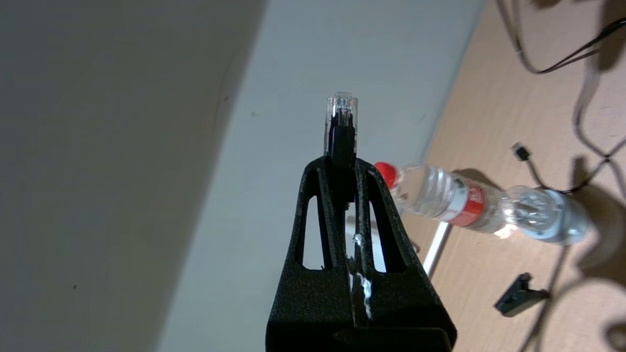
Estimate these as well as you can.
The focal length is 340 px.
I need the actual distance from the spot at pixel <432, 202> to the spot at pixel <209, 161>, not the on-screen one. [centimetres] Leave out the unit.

33.8

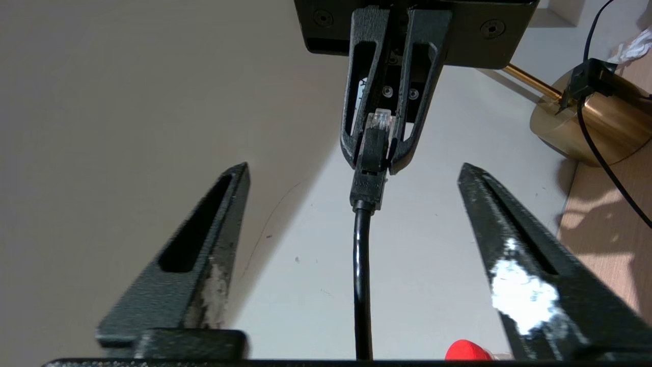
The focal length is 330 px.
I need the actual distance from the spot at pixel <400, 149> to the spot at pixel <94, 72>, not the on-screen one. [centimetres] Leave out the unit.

50.0

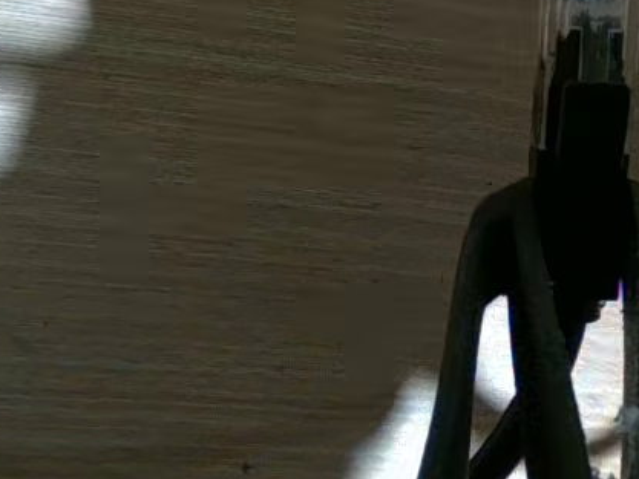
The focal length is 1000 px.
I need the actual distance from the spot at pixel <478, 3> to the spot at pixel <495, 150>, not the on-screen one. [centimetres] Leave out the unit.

2.6

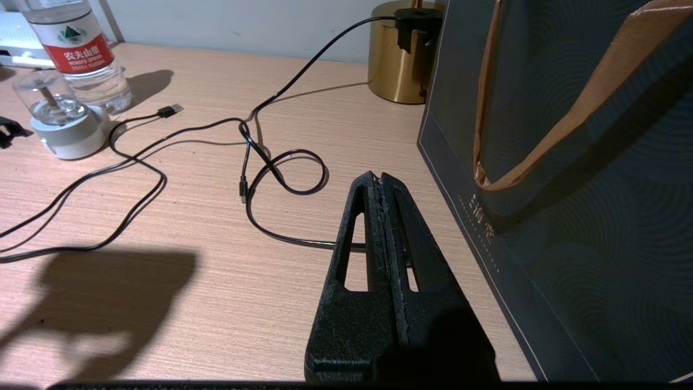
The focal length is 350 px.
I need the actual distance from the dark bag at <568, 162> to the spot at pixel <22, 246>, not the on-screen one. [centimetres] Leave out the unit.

45.1

